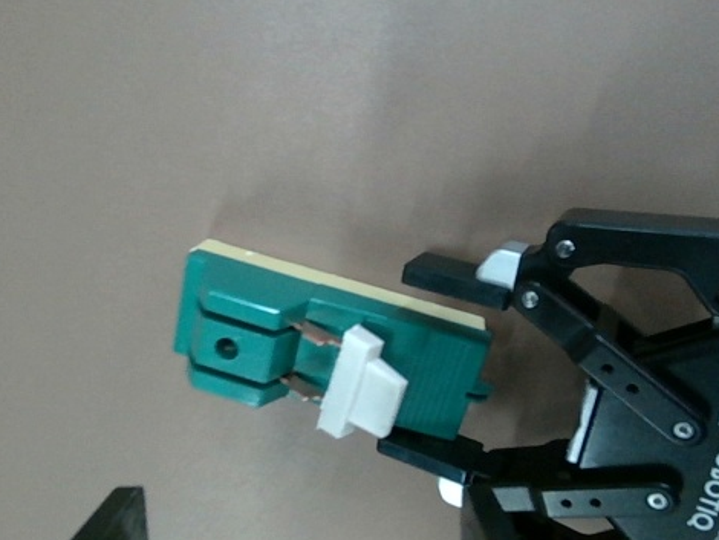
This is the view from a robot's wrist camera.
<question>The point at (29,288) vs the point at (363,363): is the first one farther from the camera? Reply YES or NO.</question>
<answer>YES</answer>
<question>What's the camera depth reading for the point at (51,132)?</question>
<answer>24.4 centimeters</answer>
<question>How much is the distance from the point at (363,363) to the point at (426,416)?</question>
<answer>4.2 centimeters</answer>
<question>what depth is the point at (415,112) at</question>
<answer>22.1 centimeters</answer>
